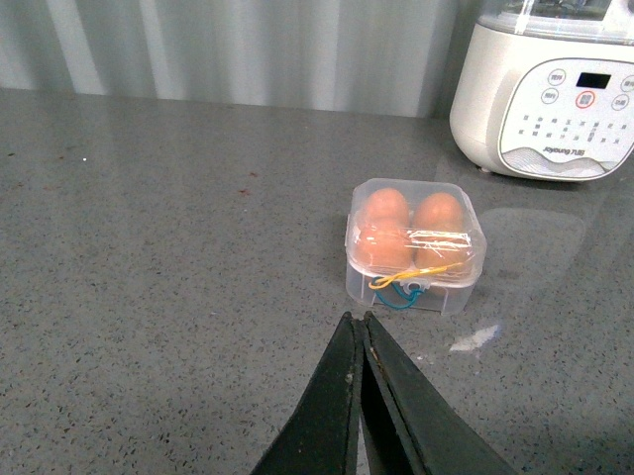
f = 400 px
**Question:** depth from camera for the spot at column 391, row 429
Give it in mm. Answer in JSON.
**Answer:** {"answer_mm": 66}

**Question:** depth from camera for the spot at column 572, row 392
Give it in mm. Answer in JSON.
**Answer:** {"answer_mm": 253}

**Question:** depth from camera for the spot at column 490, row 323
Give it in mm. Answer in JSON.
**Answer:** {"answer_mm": 301}

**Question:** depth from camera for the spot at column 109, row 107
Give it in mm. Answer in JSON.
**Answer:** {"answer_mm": 685}

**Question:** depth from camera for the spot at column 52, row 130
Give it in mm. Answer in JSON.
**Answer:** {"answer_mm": 580}

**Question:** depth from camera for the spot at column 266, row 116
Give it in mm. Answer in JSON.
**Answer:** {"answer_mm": 689}

